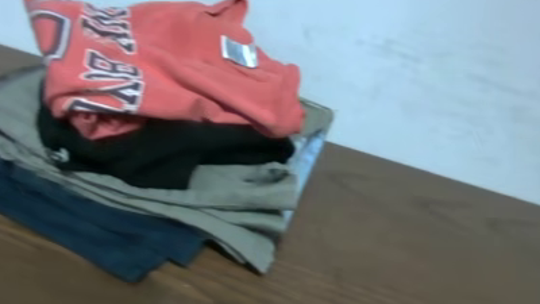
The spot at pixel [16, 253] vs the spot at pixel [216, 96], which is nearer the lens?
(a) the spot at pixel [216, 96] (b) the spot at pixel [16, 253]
(b) the spot at pixel [16, 253]
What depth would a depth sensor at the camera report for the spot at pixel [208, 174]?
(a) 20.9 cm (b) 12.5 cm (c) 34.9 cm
(c) 34.9 cm
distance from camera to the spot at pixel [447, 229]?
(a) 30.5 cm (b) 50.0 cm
(b) 50.0 cm
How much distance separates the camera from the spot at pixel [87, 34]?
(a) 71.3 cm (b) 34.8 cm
(b) 34.8 cm
